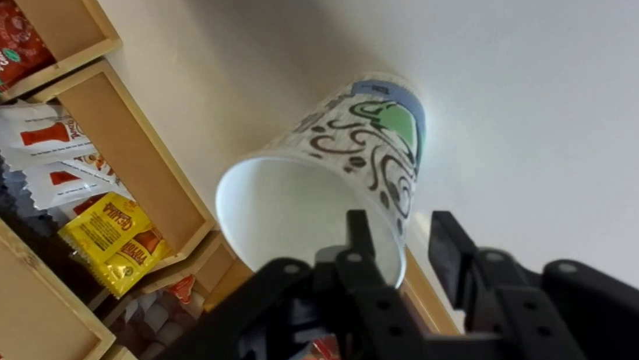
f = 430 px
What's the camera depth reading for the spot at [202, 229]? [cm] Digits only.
38.8
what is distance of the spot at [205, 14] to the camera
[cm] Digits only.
27.6
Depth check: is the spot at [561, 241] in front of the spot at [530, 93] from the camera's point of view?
No.
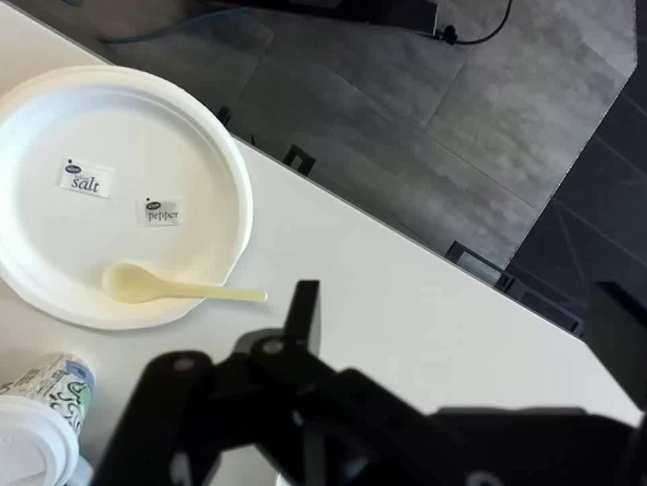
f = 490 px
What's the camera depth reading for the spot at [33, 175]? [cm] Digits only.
44.5
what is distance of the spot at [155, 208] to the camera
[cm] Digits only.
46.4
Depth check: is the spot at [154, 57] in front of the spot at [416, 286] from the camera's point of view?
No.
